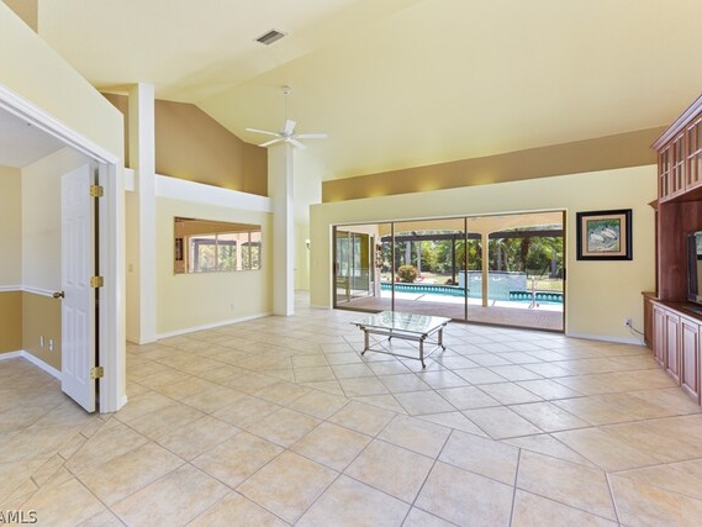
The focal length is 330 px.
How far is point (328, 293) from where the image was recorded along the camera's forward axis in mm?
8222

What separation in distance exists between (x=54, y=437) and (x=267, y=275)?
5.14 metres

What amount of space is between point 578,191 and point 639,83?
156 centimetres

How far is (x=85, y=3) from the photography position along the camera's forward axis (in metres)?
3.07

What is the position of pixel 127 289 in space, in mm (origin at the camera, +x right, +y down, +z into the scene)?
(-3547, 411, 5081)

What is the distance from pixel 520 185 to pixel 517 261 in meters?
2.42

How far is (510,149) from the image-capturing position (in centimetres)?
628

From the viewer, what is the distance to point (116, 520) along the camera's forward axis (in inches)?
64.2

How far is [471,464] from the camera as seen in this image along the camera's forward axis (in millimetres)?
2115

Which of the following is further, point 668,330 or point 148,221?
point 148,221

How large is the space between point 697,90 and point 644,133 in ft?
2.56

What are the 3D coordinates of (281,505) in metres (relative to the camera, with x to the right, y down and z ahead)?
(-0.38, 1.31, 1.75)

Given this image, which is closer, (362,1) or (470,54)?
(362,1)

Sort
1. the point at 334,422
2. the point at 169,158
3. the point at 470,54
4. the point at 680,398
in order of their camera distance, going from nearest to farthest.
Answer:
the point at 334,422, the point at 680,398, the point at 470,54, the point at 169,158

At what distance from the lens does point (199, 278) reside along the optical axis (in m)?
5.97

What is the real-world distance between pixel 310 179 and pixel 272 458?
7688 millimetres

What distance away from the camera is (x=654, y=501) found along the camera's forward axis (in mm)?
1803

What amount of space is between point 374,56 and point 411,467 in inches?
200

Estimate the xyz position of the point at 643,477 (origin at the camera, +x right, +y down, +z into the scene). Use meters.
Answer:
(1.75, 1.28, 2.01)

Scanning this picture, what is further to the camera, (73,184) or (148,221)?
(148,221)

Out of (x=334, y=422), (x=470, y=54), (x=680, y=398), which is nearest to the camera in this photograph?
(x=334, y=422)

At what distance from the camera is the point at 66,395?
3110 millimetres

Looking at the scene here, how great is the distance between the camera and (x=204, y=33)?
376 cm
